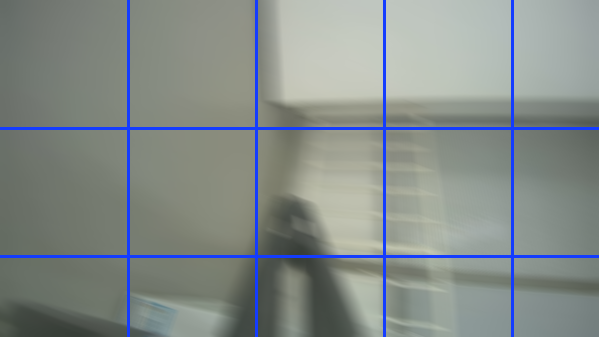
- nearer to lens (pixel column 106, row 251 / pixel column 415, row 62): Pixel column 106, row 251.
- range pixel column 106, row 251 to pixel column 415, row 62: 139 cm.
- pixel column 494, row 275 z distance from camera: 118 cm.
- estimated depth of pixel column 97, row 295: 48 cm.
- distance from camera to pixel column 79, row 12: 44 cm.
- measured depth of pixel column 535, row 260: 118 cm.
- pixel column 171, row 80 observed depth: 69 cm.
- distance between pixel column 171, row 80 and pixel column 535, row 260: 194 cm.
